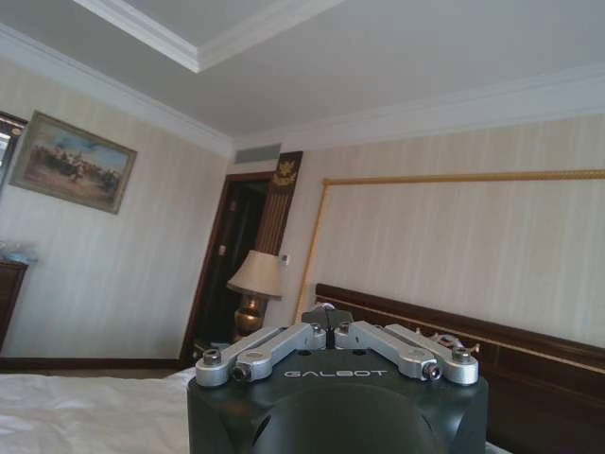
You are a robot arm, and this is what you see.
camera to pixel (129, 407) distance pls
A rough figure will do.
~1.4 meters
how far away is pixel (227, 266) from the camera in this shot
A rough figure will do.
~4.1 meters
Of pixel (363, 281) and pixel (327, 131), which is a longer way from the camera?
pixel (327, 131)
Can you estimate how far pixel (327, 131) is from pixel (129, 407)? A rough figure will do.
~2.4 meters
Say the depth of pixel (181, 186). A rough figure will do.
~3.8 meters
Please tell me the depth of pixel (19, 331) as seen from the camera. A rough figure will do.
~3.0 meters
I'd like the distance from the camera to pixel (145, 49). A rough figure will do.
~2.6 meters
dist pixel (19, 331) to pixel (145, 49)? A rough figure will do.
~2.4 meters
